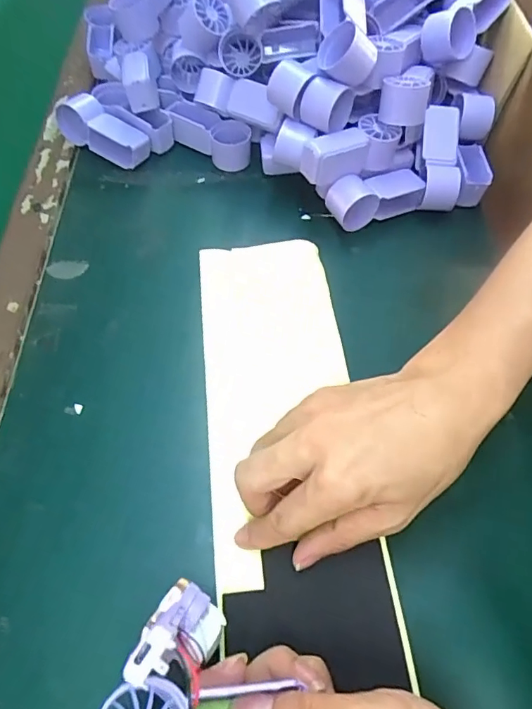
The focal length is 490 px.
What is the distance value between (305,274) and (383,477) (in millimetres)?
214

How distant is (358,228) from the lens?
1.475 ft

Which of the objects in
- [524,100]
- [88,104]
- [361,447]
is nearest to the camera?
[361,447]

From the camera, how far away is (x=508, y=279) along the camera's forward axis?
304 mm

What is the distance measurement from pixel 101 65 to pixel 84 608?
0.539m

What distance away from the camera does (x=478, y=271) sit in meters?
0.443

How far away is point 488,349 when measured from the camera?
0.276 metres

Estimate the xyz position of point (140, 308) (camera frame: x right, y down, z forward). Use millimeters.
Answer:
(-101, -37, 395)

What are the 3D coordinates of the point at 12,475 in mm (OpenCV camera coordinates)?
(-168, 80, 327)

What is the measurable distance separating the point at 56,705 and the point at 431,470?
9.44 inches

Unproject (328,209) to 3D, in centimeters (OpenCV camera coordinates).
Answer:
(5.7, -13.4, 45.4)

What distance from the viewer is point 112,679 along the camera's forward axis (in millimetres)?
282

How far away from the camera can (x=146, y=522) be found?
333mm

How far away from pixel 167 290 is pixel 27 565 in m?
0.222

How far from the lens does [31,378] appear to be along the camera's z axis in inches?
14.32

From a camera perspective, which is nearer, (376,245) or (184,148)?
(376,245)

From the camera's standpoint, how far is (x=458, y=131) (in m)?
0.462

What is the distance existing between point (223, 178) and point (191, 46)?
0.127 metres

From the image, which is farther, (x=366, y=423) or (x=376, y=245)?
(x=376, y=245)

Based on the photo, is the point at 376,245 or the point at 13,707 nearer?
the point at 13,707

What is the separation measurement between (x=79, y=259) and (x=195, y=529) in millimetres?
246

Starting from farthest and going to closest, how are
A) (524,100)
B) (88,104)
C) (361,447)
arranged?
(88,104) → (524,100) → (361,447)

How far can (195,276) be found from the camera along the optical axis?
0.420m
